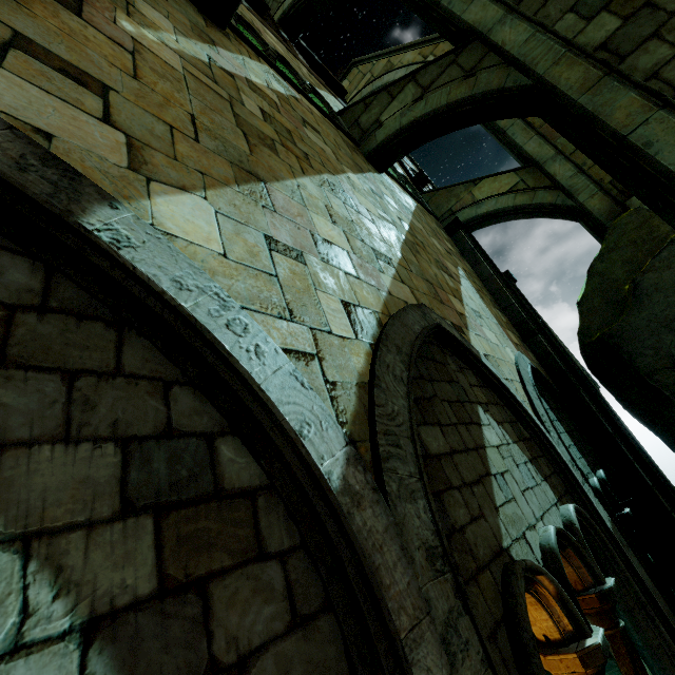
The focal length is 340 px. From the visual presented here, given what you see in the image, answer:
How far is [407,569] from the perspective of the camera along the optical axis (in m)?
1.46

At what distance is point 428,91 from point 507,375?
5.89m

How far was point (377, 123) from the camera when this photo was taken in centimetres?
770

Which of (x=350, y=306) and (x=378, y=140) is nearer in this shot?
(x=350, y=306)

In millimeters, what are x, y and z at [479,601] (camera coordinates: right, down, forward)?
(773, 1440, 1840)

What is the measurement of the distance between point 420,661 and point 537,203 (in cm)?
1069

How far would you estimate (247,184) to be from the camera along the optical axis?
2.68 metres

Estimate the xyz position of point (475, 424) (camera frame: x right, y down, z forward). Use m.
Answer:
(1.33, 0.84, 3.27)

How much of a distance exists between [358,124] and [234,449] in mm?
8838

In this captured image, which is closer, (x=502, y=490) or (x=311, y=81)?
(x=502, y=490)

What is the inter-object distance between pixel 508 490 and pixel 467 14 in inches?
328

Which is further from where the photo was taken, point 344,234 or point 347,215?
point 347,215

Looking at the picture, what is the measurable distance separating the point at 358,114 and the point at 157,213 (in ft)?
26.8

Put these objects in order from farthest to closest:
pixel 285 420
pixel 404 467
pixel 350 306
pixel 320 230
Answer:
pixel 320 230 → pixel 350 306 → pixel 404 467 → pixel 285 420

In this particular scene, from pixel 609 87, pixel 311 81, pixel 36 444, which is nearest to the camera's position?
pixel 36 444

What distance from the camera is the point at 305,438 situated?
1464mm

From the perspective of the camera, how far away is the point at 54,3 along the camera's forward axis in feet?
7.26

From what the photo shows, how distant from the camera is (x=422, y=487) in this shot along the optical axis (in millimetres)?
1852

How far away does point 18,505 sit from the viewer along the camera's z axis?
2.77 ft

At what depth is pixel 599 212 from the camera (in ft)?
26.8

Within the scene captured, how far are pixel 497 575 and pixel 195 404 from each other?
6.93 ft

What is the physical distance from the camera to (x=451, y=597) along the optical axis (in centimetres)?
153

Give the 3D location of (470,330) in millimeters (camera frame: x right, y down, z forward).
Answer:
(2068, -106, 5230)
